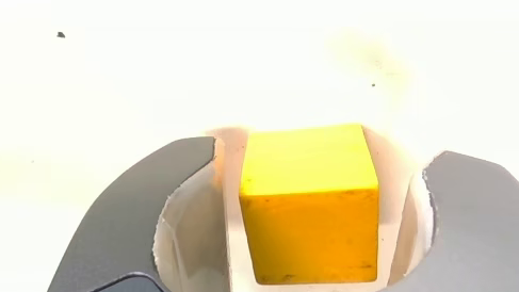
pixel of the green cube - Not in frame
yellow cube (x, y) - (x=311, y=222)
